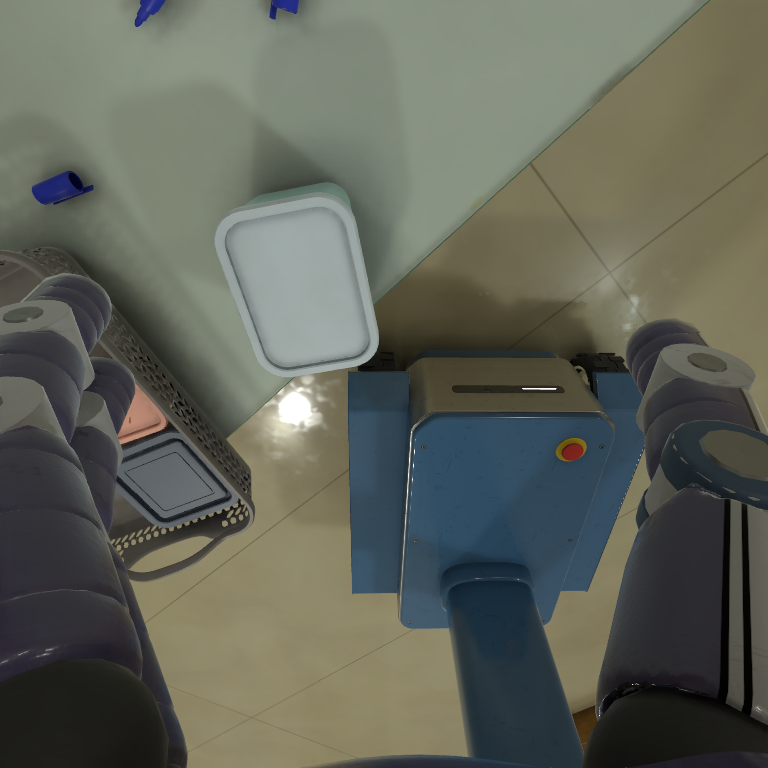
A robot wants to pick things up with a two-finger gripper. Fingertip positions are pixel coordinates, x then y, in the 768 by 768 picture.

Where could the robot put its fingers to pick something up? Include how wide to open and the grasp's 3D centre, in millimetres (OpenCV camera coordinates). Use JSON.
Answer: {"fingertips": [[50, 159], [84, 210]], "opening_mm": 41, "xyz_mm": [-253, -159, 387]}

